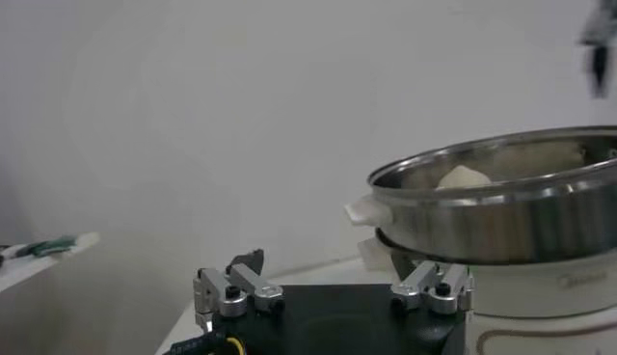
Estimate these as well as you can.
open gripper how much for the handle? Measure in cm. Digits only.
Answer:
4.4
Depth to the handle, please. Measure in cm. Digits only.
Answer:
36.6
